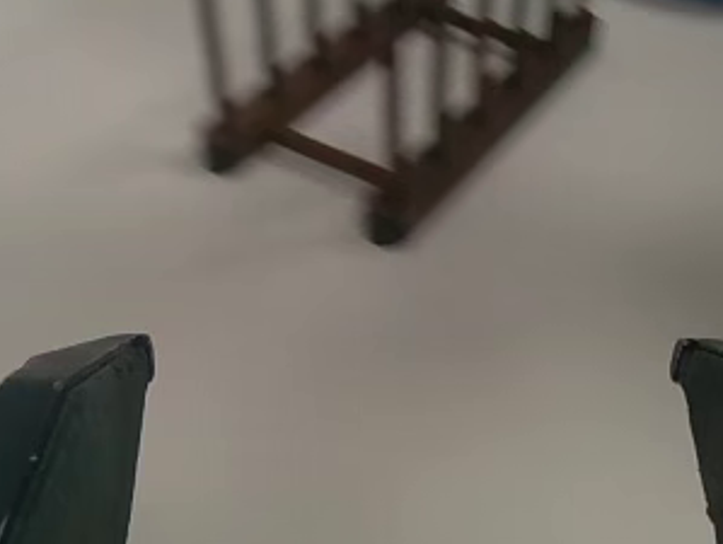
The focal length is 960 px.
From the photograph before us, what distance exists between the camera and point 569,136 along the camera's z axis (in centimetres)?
44.4

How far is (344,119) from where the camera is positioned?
45.6cm

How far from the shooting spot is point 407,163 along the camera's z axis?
0.393 metres

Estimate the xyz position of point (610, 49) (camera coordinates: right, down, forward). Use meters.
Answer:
(0.128, -0.115, 0.497)

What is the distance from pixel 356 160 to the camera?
0.414m

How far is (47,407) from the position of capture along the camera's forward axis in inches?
2.97

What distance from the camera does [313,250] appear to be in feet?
1.292

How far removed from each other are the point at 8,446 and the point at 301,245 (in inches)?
12.81

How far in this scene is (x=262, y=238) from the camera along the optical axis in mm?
400

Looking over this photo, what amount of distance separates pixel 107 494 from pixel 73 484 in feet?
0.036

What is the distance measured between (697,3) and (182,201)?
1.008 ft

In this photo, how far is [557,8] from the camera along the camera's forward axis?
1.534 feet

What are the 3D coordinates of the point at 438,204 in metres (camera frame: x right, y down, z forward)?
(0.033, -0.028, 0.406)

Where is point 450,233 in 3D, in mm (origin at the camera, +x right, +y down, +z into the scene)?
(37, -16, 399)

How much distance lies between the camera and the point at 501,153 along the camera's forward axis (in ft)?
1.429
